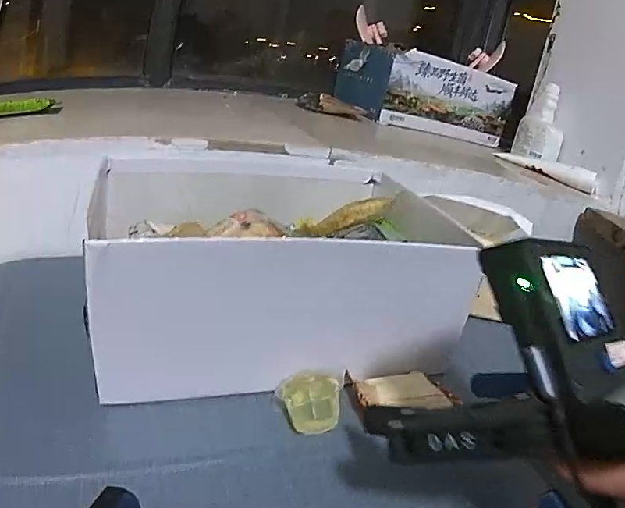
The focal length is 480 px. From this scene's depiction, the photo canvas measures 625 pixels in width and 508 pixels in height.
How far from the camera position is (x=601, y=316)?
19.4 centimetres

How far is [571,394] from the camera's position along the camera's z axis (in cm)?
17.7

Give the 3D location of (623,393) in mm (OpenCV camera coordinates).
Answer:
(131, 53, 165)

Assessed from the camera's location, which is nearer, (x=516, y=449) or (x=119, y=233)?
(x=516, y=449)

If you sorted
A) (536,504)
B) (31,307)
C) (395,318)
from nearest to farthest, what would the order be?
(536,504)
(395,318)
(31,307)

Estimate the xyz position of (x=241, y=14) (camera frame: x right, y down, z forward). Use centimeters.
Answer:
(-15.8, -53.2, 95.4)

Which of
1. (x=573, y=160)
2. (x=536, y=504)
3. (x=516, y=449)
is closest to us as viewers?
(x=516, y=449)

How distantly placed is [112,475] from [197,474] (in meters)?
0.053

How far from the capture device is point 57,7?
2.664 ft

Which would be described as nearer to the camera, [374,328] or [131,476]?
[131,476]

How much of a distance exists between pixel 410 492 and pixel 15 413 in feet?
0.889

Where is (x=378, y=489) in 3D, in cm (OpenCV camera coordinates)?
(4.0, 14.4, 26.9)

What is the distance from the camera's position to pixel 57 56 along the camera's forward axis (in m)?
0.861

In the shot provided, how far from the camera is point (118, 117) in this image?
0.577 metres

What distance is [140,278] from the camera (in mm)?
266

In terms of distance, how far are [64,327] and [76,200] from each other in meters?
0.160

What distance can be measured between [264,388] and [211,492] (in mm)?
99

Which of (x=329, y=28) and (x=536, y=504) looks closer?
(x=536, y=504)

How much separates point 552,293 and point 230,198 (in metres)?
0.348

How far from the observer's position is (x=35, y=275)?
439 millimetres

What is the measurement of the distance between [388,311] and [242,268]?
11.6cm

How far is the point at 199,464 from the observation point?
0.266 m

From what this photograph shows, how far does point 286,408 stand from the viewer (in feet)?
1.017
